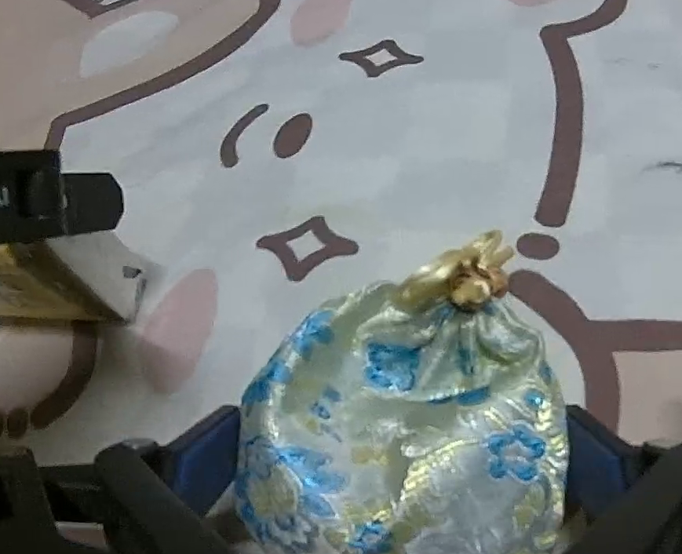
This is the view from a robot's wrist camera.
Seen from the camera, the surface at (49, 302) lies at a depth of 19.6 cm.
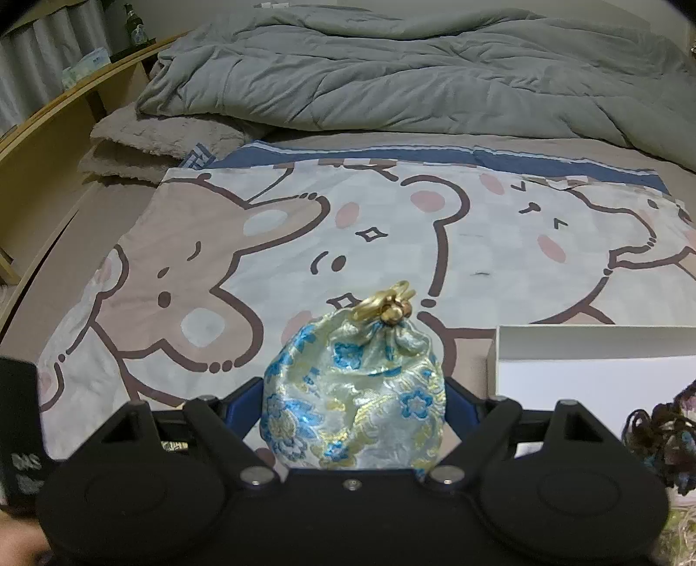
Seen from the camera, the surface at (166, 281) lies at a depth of 39.0 cm.
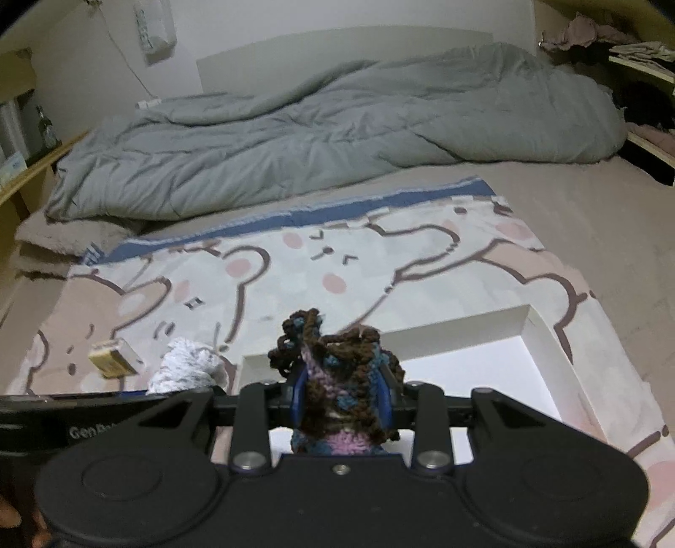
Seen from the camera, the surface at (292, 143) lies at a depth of 69.2 cm.
